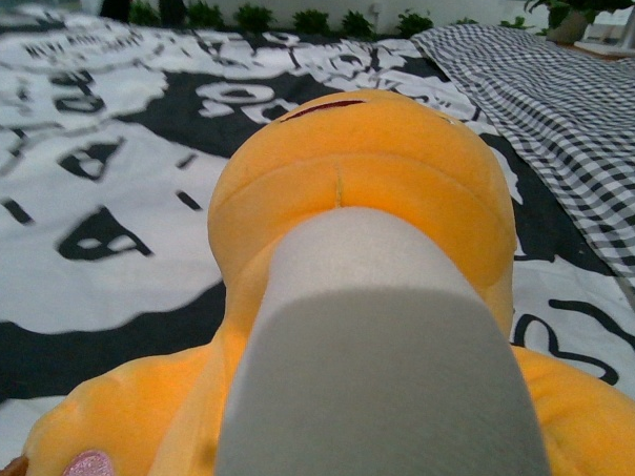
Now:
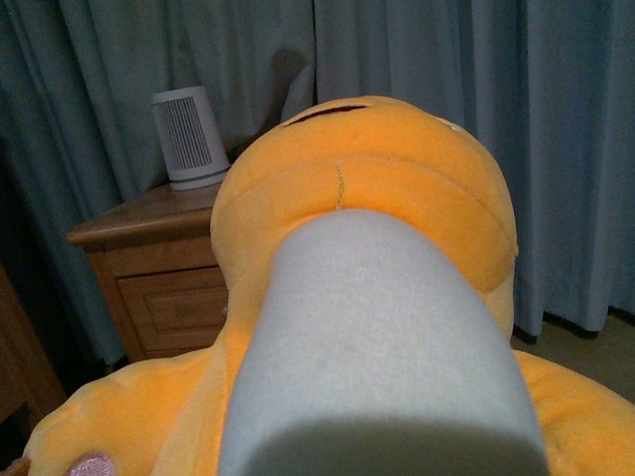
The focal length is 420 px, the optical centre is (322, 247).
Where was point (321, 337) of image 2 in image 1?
moved
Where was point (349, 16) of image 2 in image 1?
out of view
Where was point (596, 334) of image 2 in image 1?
hidden
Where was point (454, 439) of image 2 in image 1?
on the gripper
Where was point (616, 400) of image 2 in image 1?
on the gripper
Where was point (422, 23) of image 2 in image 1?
out of view
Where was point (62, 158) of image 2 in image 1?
out of view
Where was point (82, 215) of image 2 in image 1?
out of view
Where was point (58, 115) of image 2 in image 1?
out of view
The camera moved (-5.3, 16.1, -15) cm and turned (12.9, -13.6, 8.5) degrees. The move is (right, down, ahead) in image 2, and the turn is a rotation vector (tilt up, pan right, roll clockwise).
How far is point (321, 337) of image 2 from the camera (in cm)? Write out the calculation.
In image 1: it moved, so can't triangulate
Estimated depth ≈ 7.1 cm
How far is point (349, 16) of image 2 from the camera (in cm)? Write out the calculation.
In image 1: out of view, so can't triangulate
Estimated depth ≈ 82.2 cm
